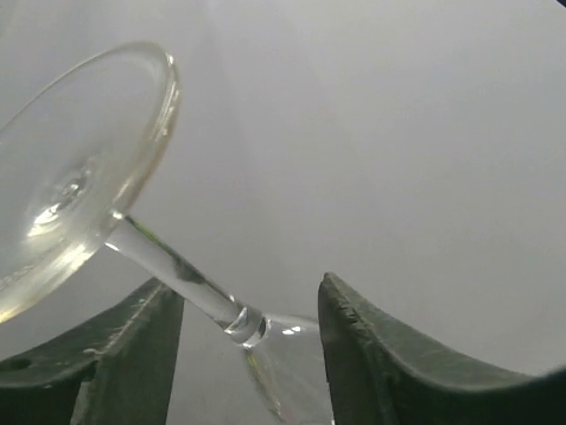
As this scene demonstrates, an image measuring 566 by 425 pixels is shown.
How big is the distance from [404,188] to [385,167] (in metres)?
0.04

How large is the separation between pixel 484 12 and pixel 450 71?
0.258 ft

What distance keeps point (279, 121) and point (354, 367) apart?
1.829 feet

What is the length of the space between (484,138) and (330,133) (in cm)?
20.5

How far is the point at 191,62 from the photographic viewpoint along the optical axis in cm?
61.7

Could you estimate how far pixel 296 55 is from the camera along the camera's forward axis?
2.005 ft

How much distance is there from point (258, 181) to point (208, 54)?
0.18 metres

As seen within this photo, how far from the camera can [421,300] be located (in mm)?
693

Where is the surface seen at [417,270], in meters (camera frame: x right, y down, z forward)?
(0.192, 0.083, 0.681)

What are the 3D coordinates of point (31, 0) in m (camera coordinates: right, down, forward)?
(-0.353, -0.297, 0.631)

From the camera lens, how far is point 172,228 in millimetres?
672

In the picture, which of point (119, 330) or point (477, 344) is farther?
point (477, 344)

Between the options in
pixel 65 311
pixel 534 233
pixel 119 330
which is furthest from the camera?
pixel 65 311

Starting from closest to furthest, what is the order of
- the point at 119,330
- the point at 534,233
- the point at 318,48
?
1. the point at 119,330
2. the point at 318,48
3. the point at 534,233

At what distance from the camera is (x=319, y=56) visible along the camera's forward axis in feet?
2.00

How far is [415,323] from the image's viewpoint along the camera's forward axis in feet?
2.30

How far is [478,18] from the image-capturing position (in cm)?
59.6

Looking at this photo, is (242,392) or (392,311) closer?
(392,311)

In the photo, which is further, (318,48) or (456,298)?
(456,298)

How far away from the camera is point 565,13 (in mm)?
591

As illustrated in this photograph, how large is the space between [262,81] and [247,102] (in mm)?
34

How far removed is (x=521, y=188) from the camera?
0.65 meters

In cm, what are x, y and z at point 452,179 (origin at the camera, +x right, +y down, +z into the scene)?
(23.0, -4.4, 64.9)
